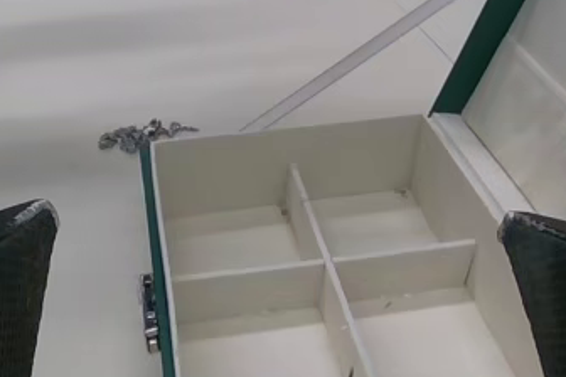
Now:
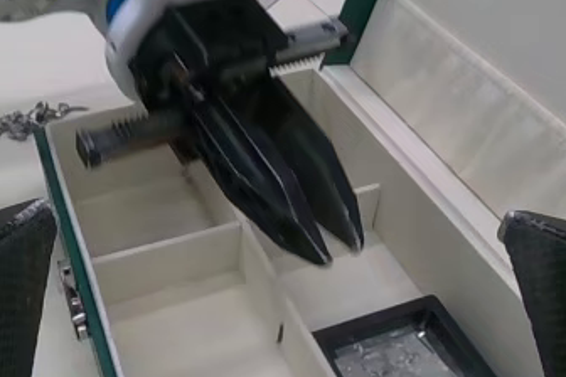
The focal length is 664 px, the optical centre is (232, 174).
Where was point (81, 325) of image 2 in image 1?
[153, 339]
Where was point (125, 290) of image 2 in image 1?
[204, 311]
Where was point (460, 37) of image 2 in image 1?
out of view
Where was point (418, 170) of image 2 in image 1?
hidden
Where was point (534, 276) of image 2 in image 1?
on the gripper
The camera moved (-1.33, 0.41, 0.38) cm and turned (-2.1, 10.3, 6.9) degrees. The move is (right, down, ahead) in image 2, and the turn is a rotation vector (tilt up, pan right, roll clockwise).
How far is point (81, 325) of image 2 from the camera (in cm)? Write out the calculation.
In image 1: (153, 339)
Lens distortion: small
With the camera's turn undone = (153, 339) rotated by (2.1, -10.3, -6.9) degrees = (49, 335)
Disparity in x = 49 - 81 = -32 px
Pixels from centre = 49 - 232 = -183 px
Depth = (focal length * move right - pixels from centre * move ahead) / disparity = (664 * (-1.33) - (-183) * 0.38) / (-32) = (-883.12 - (-69.54)) / (-32) = -813.58 / (-32) = 25.4 cm
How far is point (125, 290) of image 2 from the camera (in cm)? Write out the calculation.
In image 1: (204, 311)
Lens distortion: small
With the camera's turn undone = (204, 311) rotated by (2.1, -10.3, -6.9) degrees = (99, 298)
Disparity in x = 99 - 125 = -26 px
Pixels from centre = 99 - 232 = -133 px
Depth = (focal length * move right - pixels from centre * move ahead) / disparity = (664 * (-1.33) - (-133) * 0.38) / (-26) = (-883.12 - (-50.54)) / (-26) = -832.58 / (-26) = 32.0 cm
